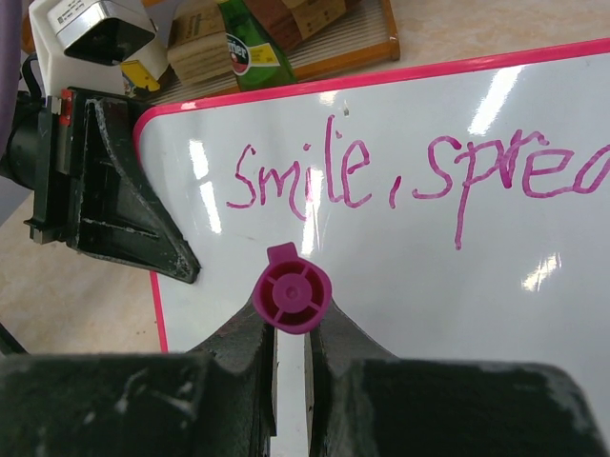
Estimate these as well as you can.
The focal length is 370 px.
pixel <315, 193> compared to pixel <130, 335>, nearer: pixel <315, 193>
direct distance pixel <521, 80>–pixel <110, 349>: 44.0 centimeters
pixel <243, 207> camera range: 22.3 centimeters
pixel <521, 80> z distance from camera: 16.3 centimeters
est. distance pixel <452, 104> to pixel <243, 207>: 12.5 centimeters
